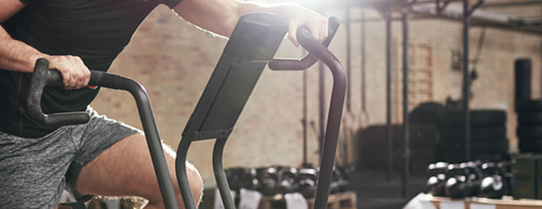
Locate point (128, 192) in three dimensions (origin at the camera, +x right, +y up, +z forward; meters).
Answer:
(-0.38, -0.24, 2.03)

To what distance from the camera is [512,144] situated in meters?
16.6

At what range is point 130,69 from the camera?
8101 mm

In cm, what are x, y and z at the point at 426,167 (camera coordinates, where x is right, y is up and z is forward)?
(224, -91, 1118)

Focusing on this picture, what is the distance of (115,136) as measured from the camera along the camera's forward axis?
2.02 meters

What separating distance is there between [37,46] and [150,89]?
6493 millimetres

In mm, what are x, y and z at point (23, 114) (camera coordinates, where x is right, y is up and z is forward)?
(-540, -23, 1634)

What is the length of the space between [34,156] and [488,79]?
50.4 feet

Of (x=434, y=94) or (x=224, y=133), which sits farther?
(x=434, y=94)

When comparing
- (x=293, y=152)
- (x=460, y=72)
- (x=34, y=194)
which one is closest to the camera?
(x=34, y=194)

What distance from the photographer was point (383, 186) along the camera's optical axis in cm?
934

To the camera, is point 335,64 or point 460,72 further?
point 460,72

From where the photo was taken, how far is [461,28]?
15458 millimetres

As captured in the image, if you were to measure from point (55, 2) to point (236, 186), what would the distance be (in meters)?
4.66

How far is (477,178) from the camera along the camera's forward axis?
226 inches

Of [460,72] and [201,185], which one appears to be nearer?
[201,185]

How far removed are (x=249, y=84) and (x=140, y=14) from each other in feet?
1.54

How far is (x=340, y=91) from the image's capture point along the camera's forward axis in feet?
5.53

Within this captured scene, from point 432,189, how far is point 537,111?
508 cm

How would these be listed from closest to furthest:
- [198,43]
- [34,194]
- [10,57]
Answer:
[10,57], [34,194], [198,43]

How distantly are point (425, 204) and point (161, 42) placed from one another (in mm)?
3964

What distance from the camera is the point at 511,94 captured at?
1735cm

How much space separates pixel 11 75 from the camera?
1.83 m
